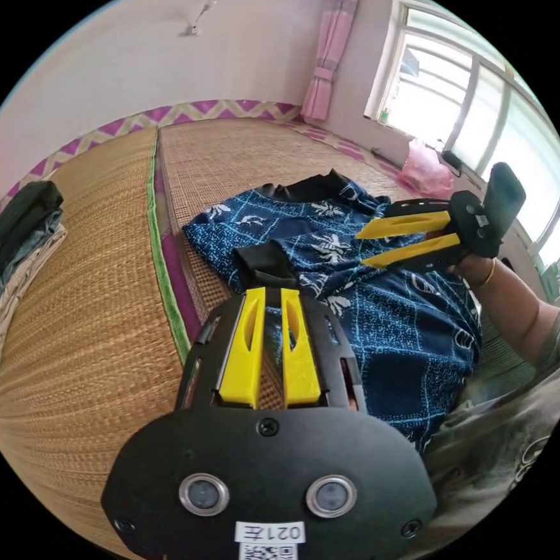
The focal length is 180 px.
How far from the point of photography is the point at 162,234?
0.311m

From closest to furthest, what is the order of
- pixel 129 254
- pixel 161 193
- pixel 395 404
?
1. pixel 395 404
2. pixel 129 254
3. pixel 161 193

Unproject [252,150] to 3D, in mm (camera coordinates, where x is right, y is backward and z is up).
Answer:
(-113, -673, 566)

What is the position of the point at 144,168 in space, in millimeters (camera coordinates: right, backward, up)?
(-515, -502, 436)

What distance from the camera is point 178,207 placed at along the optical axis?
0.367 metres

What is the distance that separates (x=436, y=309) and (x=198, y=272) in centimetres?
49.3

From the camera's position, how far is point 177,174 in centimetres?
47.3

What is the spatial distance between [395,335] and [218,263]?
32.7 centimetres

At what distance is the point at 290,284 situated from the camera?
28.2 centimetres

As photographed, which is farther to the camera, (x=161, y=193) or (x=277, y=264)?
(x=161, y=193)

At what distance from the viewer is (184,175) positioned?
47.0 centimetres

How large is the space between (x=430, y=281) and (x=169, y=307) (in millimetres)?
551

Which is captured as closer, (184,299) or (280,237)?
(184,299)

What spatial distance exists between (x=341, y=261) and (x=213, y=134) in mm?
1089

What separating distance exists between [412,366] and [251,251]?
335mm

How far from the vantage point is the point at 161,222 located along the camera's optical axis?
0.332 m

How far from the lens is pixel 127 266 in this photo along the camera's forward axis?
0.259m

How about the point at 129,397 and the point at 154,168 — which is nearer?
the point at 129,397

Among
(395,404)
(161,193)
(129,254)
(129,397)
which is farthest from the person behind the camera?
(161,193)

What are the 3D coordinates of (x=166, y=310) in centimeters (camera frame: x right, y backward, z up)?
(-16.4, -22.9, -4.3)

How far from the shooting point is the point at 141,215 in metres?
0.342

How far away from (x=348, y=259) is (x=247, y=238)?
19.9 cm

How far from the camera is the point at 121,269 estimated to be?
0.254 metres
